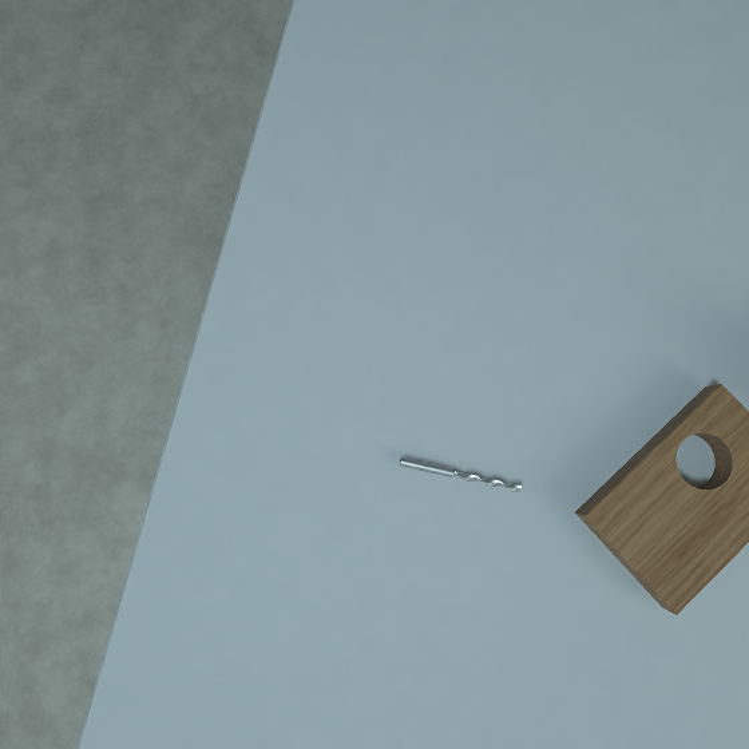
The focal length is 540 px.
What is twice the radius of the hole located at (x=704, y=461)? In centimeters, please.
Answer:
3 cm
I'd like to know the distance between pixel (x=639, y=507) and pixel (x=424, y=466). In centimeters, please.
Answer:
11 cm
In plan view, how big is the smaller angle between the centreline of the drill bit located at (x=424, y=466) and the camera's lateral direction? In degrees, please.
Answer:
13 deg
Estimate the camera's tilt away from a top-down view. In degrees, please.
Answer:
8 deg
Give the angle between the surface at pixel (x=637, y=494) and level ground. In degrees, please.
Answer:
0 deg
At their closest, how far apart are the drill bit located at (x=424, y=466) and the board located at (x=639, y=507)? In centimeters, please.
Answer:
3 cm
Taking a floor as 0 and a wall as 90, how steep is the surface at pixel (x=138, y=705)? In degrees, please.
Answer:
0 deg
